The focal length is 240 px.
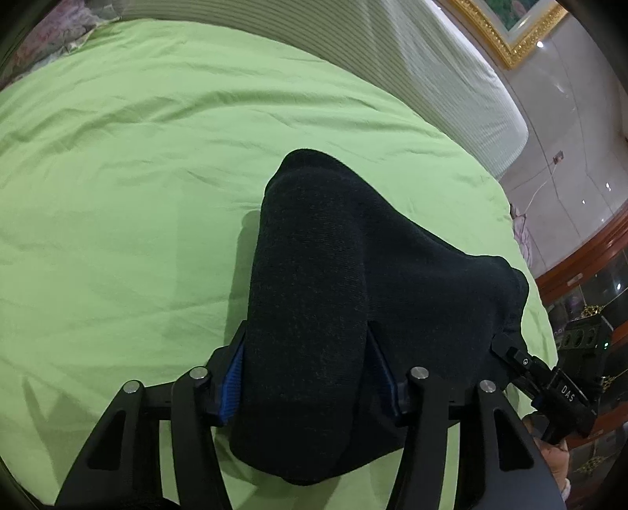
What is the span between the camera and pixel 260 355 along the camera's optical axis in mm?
91

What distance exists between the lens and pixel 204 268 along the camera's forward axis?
0.415 feet

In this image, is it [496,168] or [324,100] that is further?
[496,168]

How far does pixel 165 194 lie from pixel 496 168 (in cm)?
100.1

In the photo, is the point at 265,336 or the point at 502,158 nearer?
the point at 265,336

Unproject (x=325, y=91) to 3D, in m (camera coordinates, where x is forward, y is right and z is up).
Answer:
(0.278, 0.020, 0.242)

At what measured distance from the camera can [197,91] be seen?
169mm

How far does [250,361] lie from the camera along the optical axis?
9.2 cm

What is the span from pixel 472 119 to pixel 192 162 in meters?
0.74

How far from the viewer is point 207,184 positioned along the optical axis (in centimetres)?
15.1

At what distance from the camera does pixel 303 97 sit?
241mm

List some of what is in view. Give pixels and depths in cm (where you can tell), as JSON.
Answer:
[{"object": "wooden cabinet", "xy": [589, 274]}, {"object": "green bed sheet", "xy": [117, 176], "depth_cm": 11.7}, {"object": "pants", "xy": [314, 314], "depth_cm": 9.4}]

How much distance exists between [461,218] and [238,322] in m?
0.35

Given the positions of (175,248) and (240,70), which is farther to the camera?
(240,70)

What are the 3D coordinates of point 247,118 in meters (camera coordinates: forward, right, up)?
(0.191, -0.060, 0.135)

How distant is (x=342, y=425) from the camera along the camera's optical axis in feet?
0.26

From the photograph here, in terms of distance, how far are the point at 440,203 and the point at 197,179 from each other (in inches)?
11.92

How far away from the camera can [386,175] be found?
257 mm
